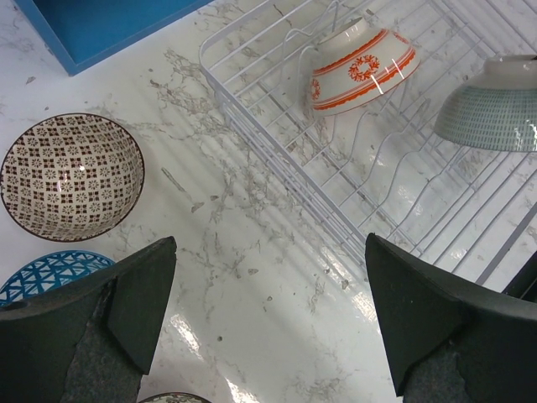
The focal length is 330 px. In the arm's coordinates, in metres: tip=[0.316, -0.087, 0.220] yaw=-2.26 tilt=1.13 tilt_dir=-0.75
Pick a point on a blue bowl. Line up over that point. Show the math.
Blue bowl: at (46, 272)
Spot straight below the gripper: (245, 268)
Gap right in the image ≈ -0.172 m
Gap up in the image ≈ -0.007 m
Image right, in the arm's axes = (cos(yaw), sin(yaw)) = (cos(-2.26), sin(-2.26)) = (-0.636, -0.772)
Image up, in the arm's axes = (-sin(yaw), cos(yaw)) = (0.772, -0.636)
Move = gap right × image right + gap up × image up = -0.172 × (-0.636, -0.772) + (-0.007) × (0.772, -0.636) = (0.104, 0.137) m
Goal = tip + move = (0.316, -0.087) + (0.104, 0.137) = (0.420, 0.050) m
Length of the move = √(0.104² + 0.137²) = 0.172 m
Lined up before the move (within 0.02 m)? 0.172 ≥ 0.02, so no
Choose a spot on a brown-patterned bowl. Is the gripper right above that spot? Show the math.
Brown-patterned bowl: at (71, 176)
Spot straight below the gripper: (245, 268)
Gap right in the image ≈ -0.178 m
Gap up in the image ≈ 0.088 m
Image right, in the arm's axes = (cos(yaw), sin(yaw)) = (cos(-2.26), sin(-2.26)) = (-0.636, -0.772)
Image up, in the arm's axes = (-sin(yaw), cos(yaw)) = (0.772, -0.636)
Move = gap right × image right + gap up × image up = -0.178 × (-0.636, -0.772) + 0.088 × (0.772, -0.636) = (0.181, 0.081) m
Goal = tip + move = (0.316, -0.087) + (0.181, 0.081) = (0.497, -0.006) m
Length of the move = √(0.181² + 0.081²) = 0.198 m
Lined up (within 0.02 m)? 0.198 ≥ 0.02, so no
